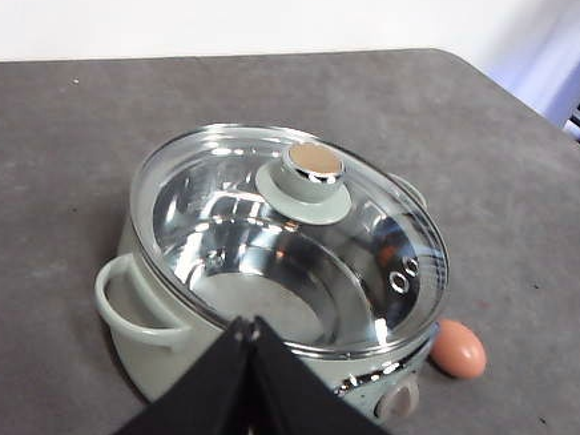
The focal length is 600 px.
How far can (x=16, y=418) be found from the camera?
1.351 feet

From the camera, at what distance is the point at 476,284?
2.217 feet

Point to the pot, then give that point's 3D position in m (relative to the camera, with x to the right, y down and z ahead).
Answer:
[173, 361], at (-0.074, 0.092, 0.381)

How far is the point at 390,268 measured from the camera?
50.4 centimetres

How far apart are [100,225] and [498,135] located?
660mm

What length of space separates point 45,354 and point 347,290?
0.258 metres

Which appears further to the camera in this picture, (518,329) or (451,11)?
(451,11)

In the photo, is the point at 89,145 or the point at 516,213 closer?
the point at 89,145

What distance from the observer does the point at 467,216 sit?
773 millimetres

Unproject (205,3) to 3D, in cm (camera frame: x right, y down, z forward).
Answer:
(-12.0, -30.5, 85.4)

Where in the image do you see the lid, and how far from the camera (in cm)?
(291,242), 55.5 cm

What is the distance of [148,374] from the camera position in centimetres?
41.0

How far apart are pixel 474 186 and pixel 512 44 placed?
2.294 feet

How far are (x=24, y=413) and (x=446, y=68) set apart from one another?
0.953 m

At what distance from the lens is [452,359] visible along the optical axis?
548 millimetres

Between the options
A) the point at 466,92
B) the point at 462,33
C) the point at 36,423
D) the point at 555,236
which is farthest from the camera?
the point at 462,33

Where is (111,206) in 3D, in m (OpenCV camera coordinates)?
(-0.180, -0.011, 0.598)

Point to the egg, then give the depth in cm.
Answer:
(456, 347), 54.8 cm

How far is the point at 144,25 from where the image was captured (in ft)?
2.696

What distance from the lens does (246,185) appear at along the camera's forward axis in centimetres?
52.1
